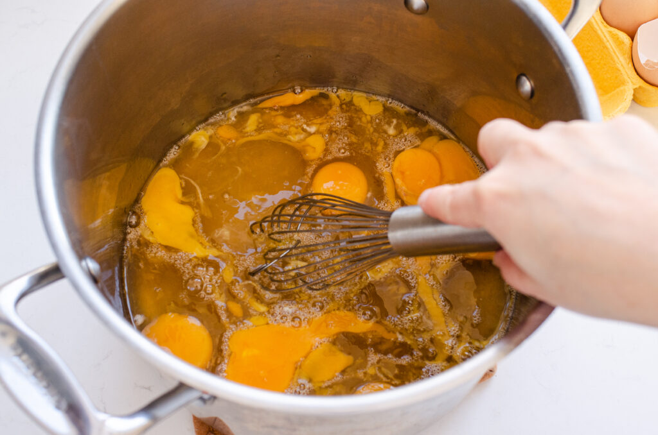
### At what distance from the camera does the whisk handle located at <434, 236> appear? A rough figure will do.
39 centimeters

